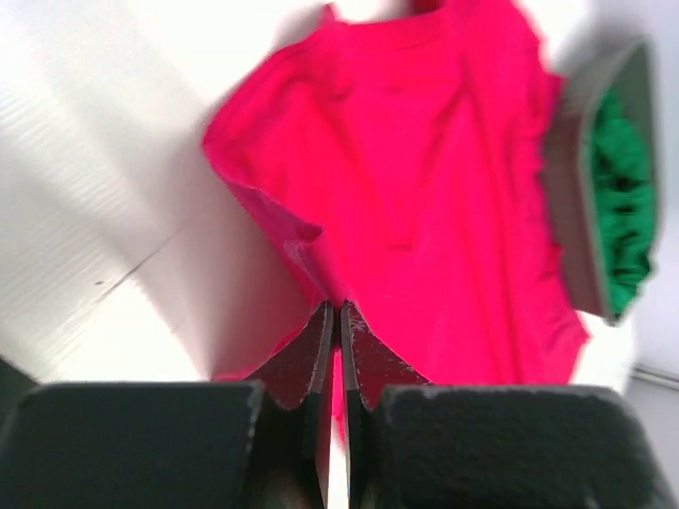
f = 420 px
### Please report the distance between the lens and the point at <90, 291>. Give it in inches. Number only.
8.3

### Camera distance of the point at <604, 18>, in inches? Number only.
21.4

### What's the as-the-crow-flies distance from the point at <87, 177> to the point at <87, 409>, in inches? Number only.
8.1

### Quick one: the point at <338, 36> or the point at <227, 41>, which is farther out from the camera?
point at <338, 36>

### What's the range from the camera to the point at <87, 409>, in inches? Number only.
1.2

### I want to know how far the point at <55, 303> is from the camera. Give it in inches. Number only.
7.9

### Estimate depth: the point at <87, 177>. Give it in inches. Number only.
8.0

